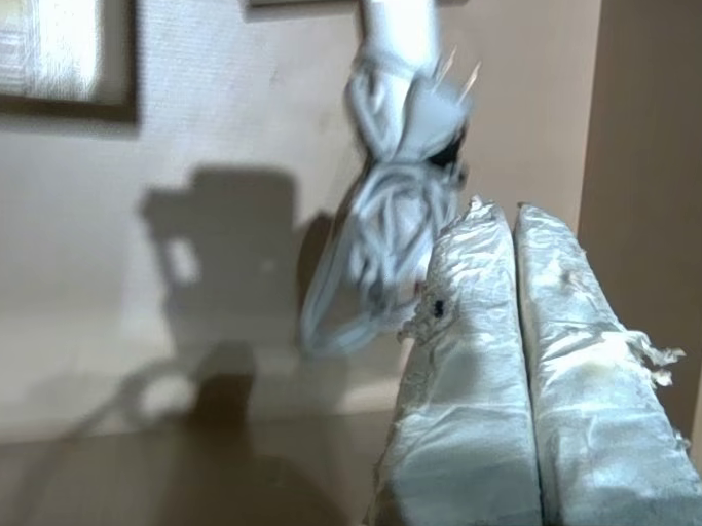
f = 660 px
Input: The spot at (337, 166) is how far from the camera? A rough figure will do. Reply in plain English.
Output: 0.36 meters from the camera.
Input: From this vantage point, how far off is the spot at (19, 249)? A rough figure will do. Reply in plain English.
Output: It's about 0.33 meters away.
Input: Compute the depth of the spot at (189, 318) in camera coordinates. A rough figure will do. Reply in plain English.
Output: The depth is 0.35 meters.
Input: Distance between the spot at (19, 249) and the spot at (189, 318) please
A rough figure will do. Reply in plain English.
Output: Just about 0.08 meters.
